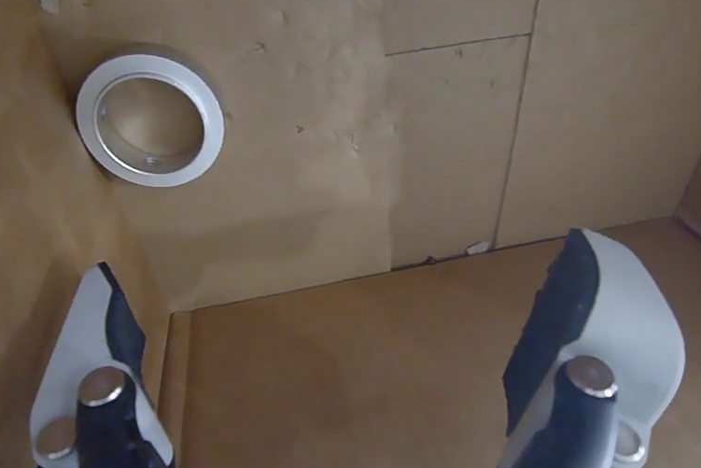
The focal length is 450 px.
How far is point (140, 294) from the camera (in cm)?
19.1
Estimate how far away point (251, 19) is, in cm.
15.5
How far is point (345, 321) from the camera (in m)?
0.22
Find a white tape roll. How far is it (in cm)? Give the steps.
Position in the image: (105, 127)
Opposite edges: (97, 67), (202, 172)
Apparent size = sqrt((202 - 97)**2 + (172 - 67)**2) = 148 px
True size ~ 5.0 cm
Distance = focal length * true size / apparent size = 450 * 5.0 / 148 = 15.2 cm
